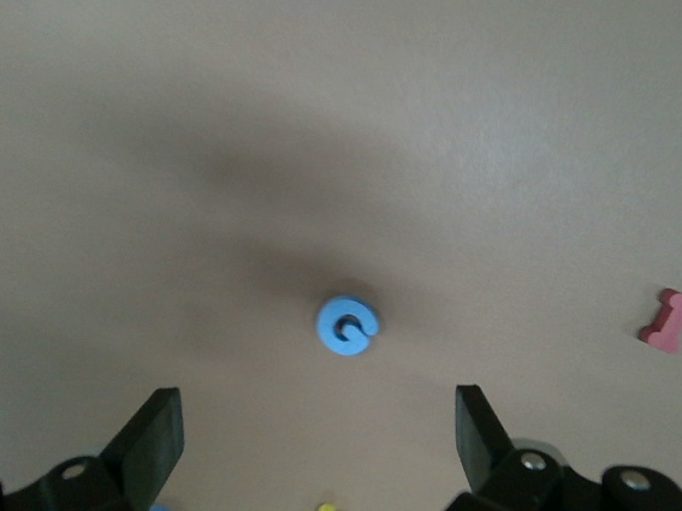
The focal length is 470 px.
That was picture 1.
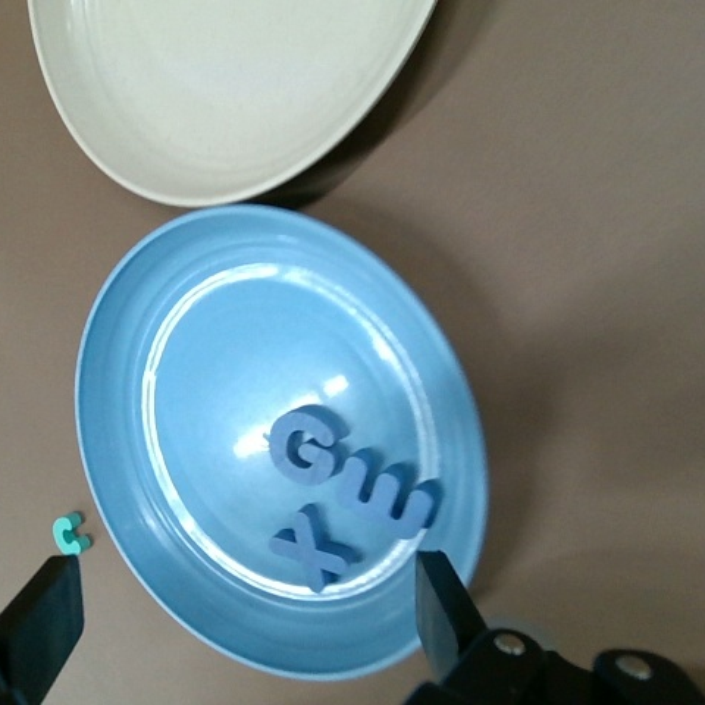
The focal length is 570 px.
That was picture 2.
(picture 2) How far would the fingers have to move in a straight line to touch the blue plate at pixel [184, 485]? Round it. 5in
